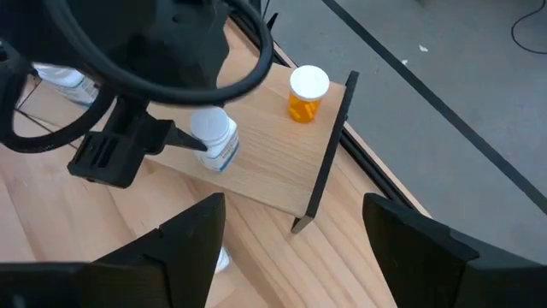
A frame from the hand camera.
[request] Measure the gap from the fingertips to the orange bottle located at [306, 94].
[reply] roughly 22 cm
